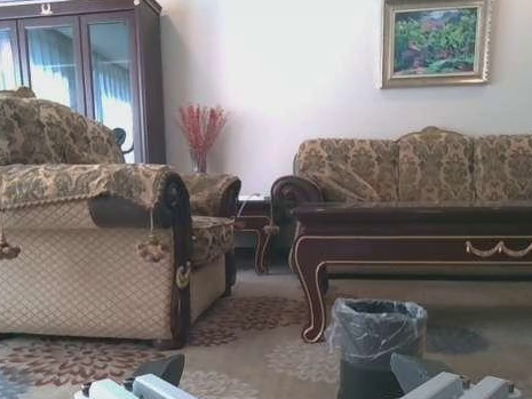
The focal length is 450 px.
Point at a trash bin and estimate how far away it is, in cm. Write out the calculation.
Location: (370, 328)
Endpoints: (340, 349), (422, 349)
Size in pixels = 422 - 340 = 82 px
True size ~ 20.1 cm
Depth = focal length * true size / size in pixels = 450 * 20.1 / 82 = 110.3 cm
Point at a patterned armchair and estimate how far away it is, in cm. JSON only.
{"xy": [80, 242], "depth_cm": 163.5}
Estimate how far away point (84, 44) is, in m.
3.392
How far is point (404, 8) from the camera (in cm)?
340.2
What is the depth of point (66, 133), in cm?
196.4
